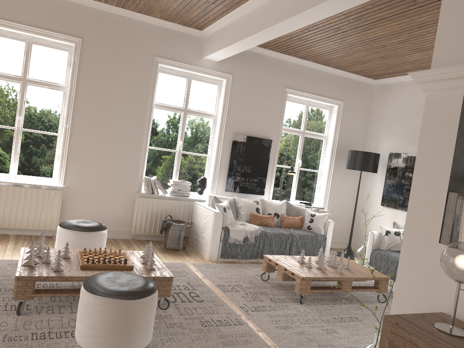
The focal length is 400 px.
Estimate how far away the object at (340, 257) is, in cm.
469.9
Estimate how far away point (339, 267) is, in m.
4.28
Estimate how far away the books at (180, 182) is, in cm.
599.3
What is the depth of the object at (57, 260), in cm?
312.8
